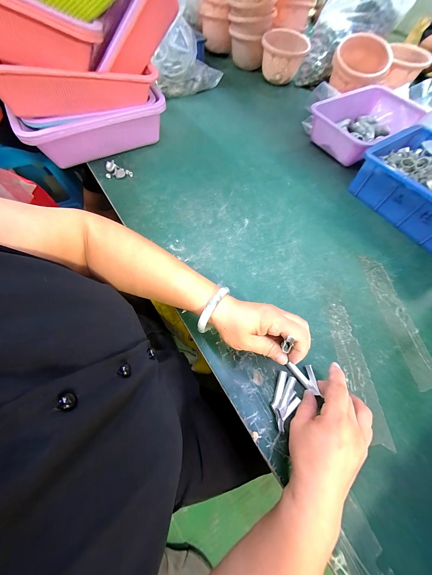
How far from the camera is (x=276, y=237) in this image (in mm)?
410

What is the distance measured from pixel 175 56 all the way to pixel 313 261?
0.714m

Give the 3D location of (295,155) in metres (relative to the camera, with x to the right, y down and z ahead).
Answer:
(0.212, -0.352, 0.542)

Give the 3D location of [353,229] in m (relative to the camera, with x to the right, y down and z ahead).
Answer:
(0.289, -0.121, 0.428)

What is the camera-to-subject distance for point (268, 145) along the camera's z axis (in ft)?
1.826

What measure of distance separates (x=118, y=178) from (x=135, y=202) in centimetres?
8.7

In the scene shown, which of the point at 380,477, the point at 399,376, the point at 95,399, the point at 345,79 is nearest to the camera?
the point at 95,399

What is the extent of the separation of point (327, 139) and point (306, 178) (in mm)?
127

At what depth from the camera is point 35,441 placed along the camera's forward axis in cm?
11.4

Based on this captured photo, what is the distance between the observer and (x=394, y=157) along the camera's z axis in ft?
1.349

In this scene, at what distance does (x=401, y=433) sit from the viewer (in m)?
0.269

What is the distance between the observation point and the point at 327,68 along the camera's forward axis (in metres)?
0.658

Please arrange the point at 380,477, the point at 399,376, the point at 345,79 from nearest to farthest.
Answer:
the point at 380,477 → the point at 399,376 → the point at 345,79

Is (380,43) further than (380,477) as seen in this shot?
Yes

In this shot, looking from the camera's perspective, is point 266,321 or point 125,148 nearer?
point 266,321

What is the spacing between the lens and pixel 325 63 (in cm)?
65.6

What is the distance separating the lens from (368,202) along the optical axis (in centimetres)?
45.5

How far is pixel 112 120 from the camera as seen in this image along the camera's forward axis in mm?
414

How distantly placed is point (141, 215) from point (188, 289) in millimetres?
253

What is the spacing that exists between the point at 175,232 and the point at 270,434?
362 millimetres

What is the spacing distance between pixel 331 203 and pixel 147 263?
1.439 ft

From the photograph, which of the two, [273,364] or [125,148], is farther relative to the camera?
[125,148]

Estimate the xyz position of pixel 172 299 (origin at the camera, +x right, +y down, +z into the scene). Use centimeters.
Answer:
(-5.7, 1.5, 26.2)
